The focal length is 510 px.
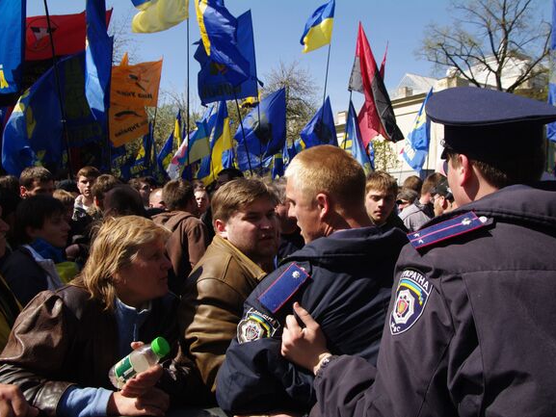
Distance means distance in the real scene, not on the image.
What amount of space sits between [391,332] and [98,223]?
9.47 feet

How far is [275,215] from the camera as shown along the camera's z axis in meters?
3.01

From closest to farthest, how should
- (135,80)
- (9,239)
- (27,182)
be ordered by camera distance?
(9,239) < (27,182) < (135,80)

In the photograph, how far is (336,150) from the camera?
91.6 inches

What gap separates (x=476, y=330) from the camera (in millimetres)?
1264

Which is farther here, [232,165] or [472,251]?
[232,165]

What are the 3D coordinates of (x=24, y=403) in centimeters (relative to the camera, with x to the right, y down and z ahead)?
(-97, 74, 195)

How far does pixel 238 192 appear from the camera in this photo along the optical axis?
9.45 feet

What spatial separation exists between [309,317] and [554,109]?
1.07m

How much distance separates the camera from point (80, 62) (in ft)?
30.0

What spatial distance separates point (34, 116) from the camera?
7.64m

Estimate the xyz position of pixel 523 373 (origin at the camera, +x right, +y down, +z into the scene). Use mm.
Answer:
(589, 395, 1203)

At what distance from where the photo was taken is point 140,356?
6.92 feet

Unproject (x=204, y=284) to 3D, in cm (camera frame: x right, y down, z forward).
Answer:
(-33, 34, 230)

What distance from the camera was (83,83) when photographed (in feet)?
29.9

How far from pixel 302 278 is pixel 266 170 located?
50.9 feet

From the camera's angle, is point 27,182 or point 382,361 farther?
point 27,182

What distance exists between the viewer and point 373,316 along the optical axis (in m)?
1.94

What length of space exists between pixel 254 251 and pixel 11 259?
158cm

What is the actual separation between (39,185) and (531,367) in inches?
228

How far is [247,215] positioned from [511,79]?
4899 cm

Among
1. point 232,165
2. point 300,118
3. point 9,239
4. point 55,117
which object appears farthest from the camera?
point 300,118

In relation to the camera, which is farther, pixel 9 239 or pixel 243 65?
pixel 243 65
